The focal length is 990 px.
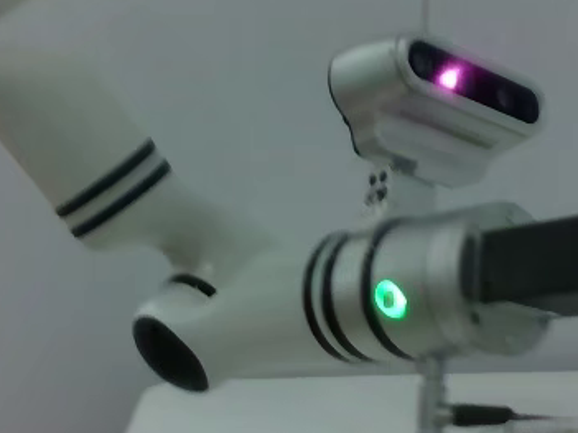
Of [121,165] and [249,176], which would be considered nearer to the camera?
[121,165]

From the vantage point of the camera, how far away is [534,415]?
67.4cm

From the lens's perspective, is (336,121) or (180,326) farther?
(336,121)

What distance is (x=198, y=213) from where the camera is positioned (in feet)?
1.61

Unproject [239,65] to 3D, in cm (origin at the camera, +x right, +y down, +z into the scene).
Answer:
(-3.5, -10.8, 71.7)

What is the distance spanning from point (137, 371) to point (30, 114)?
0.38m

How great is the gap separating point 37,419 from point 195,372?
35.3 centimetres

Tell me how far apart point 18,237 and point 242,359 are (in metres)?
0.34

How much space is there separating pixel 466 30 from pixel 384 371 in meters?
0.27

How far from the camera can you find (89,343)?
0.78 meters

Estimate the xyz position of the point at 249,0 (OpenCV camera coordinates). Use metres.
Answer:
(-0.028, -0.151, 0.705)

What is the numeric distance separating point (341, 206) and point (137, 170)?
301mm

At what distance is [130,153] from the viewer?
0.47m

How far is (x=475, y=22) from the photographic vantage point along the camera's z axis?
70.9cm

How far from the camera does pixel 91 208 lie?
460 millimetres

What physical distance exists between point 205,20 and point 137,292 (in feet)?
0.69

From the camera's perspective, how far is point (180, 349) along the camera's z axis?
487 millimetres

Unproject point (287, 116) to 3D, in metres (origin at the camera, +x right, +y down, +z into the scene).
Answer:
(-0.001, -0.073, 0.727)

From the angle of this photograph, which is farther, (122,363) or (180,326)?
(122,363)

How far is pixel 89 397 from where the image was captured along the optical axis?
2.581 ft

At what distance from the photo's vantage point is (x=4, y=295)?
76.5cm
